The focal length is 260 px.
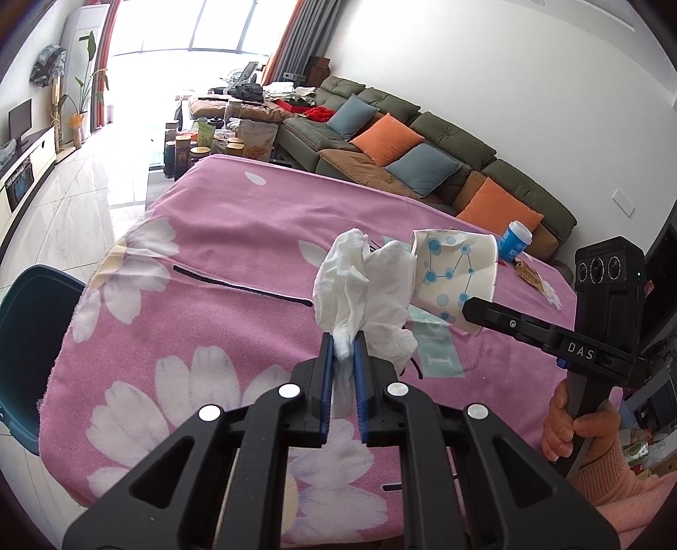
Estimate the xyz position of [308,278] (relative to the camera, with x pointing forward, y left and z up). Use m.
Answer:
(0.239, 0.032, -0.006)

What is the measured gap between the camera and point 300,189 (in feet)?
1.15

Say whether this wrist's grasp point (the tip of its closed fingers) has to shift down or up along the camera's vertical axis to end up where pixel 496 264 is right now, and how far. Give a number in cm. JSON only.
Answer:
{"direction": "up", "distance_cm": 4.1}

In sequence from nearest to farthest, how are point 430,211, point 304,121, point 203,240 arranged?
point 203,240 → point 430,211 → point 304,121

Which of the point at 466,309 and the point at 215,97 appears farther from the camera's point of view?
the point at 215,97

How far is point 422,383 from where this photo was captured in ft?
0.65

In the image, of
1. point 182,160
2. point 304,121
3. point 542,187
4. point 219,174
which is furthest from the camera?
point 304,121

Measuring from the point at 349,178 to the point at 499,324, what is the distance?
55.36 inches

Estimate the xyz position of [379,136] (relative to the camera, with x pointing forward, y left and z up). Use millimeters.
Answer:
(1765, -274, 1028)

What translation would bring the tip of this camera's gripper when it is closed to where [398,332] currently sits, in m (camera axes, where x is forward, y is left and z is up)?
(0.001, -0.029, 0.003)

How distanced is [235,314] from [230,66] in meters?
4.98

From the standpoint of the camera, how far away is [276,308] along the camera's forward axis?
0.20 meters

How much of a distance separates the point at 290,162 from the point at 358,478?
2187 millimetres

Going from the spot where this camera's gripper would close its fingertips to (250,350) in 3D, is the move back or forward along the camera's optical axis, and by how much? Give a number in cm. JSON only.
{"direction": "forward", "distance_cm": 3.5}

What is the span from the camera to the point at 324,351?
4.05 inches

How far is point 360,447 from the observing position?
0.14 m

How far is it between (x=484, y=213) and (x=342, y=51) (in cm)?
295.9

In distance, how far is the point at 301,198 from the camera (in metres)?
0.34

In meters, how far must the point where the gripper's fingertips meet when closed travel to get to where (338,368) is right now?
0.02

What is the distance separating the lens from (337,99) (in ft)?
7.40

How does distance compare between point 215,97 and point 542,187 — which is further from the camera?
point 215,97

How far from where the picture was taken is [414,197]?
1.44m

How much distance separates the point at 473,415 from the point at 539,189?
5.795ft

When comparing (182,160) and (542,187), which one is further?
(542,187)

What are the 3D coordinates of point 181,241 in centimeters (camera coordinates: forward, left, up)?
(20.8, 15.1, 2.8)

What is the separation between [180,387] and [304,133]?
2.07 m

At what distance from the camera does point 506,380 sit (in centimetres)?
23.2
